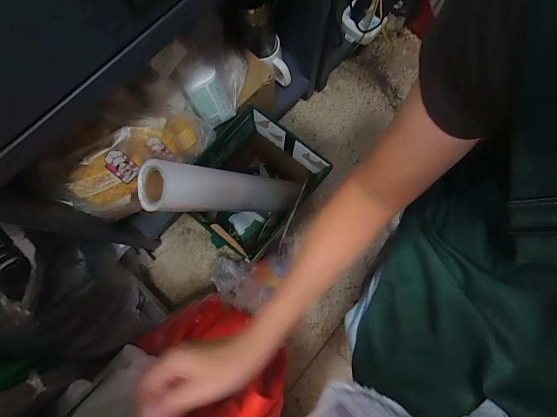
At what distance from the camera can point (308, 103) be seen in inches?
32.83

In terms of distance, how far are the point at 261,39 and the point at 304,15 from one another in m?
0.124

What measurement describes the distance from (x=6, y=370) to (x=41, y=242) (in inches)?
6.60

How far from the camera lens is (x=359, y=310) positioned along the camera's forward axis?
1.710ft

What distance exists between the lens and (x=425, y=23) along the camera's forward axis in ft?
2.906

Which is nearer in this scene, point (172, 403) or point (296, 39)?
point (172, 403)

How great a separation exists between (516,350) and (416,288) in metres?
0.135

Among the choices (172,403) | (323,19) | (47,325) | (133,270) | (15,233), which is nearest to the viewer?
(172,403)

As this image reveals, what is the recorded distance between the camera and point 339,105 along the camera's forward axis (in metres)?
0.837

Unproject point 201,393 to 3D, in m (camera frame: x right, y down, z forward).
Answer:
(-0.073, 0.176, 0.304)

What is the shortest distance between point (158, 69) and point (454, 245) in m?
0.488

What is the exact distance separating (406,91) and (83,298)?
869 mm

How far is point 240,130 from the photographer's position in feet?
1.801

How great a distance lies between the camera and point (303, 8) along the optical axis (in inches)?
21.10

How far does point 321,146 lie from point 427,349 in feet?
1.714

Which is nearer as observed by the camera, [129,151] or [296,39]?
[129,151]

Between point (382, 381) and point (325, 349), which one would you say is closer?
point (382, 381)

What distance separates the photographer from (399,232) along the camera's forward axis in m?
0.485

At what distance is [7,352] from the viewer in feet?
1.349

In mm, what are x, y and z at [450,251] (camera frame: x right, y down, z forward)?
(243, 60, 451)

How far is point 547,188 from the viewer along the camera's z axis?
20.4 cm

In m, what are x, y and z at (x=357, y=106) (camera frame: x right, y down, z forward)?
(0.207, -0.265, 0.836)

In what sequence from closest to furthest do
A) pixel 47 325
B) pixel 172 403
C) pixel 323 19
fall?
pixel 172 403 → pixel 47 325 → pixel 323 19
